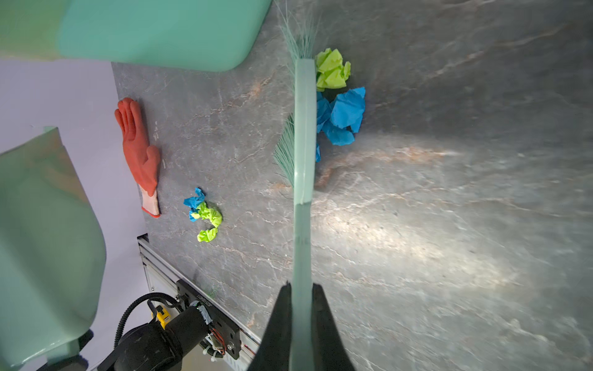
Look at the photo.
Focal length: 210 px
Operator: quick check: the spot at (235,355) or the spot at (441,234) closer to cam?
Robot: The spot at (441,234)
Operator: farther from camera: the spot at (102,156) than the spot at (271,57)?
Robot: Yes
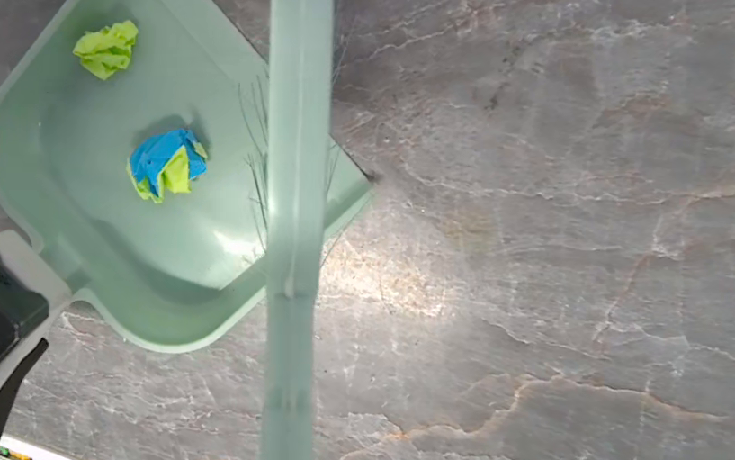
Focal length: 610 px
Operator: quick check: the spot at (422,18) or the spot at (592,420) closer to cam?
Robot: The spot at (422,18)
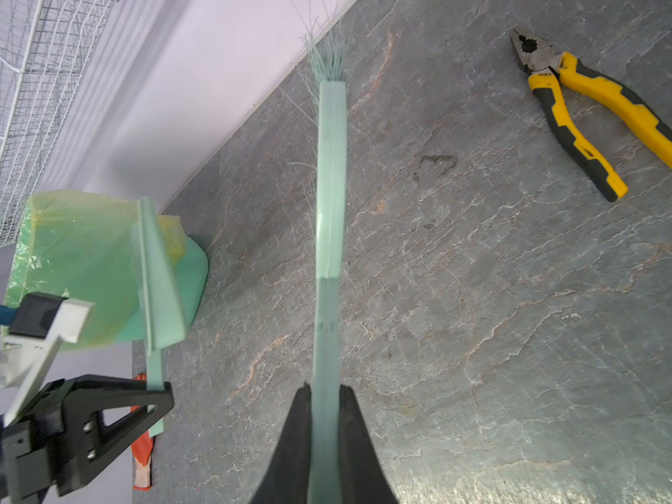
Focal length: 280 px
Operator: quick check: the spot at (455,281) or the spot at (584,143) closer to cam?
Robot: The spot at (584,143)
